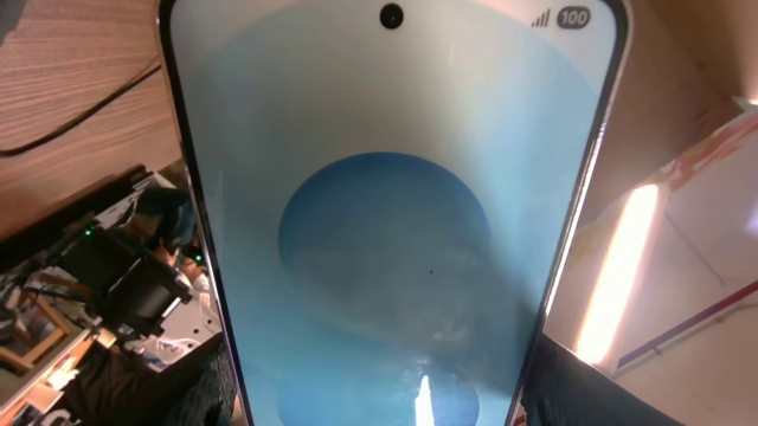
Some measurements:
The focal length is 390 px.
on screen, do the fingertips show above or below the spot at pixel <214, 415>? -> above
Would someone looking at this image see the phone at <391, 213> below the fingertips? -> no
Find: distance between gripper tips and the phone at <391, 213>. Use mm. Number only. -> 42
